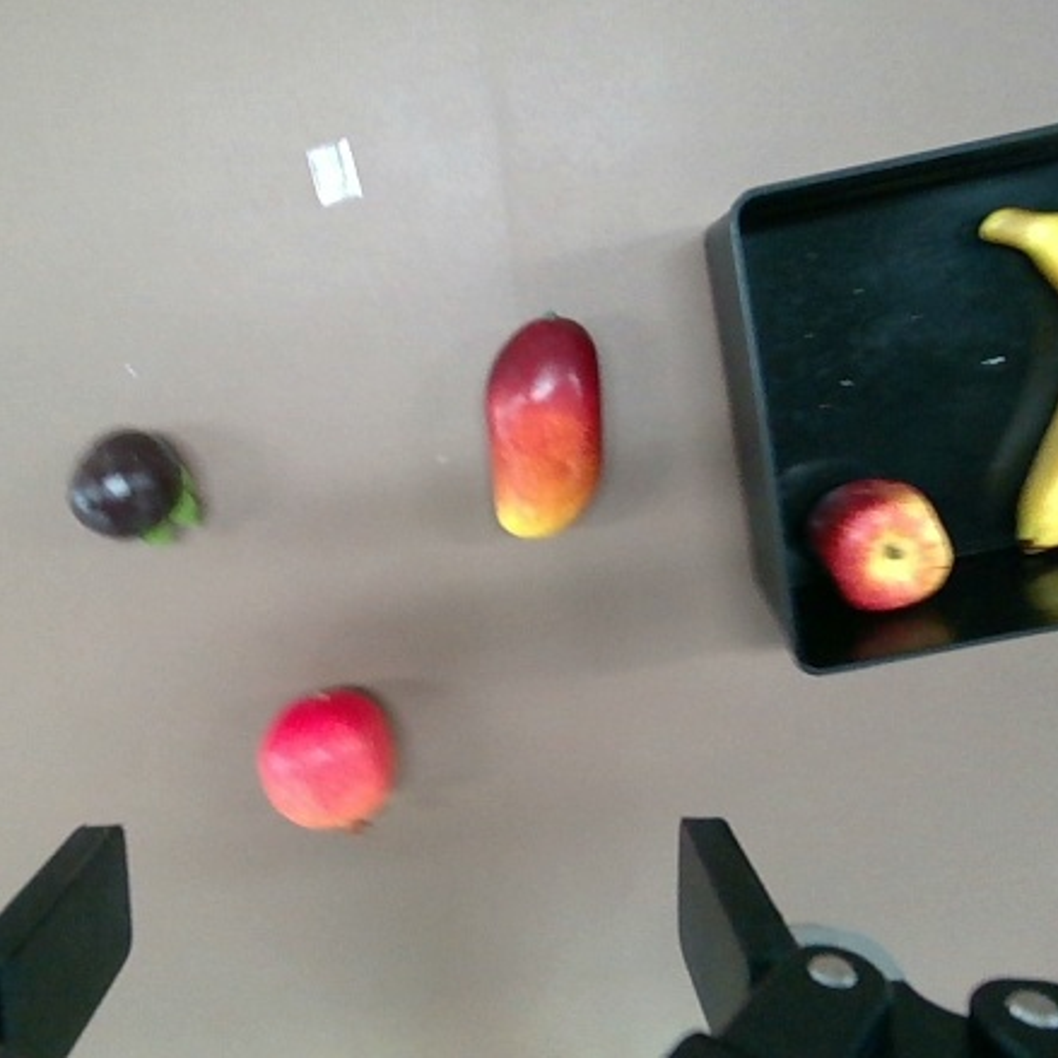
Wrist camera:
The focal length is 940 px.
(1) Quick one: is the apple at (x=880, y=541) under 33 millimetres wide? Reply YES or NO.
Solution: NO
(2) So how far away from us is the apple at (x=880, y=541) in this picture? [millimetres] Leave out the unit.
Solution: 495
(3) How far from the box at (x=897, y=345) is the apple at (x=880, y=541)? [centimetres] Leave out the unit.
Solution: 11.8
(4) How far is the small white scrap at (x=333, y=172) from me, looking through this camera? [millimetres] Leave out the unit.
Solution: 515
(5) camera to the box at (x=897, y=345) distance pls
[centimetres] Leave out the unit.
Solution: 53.0
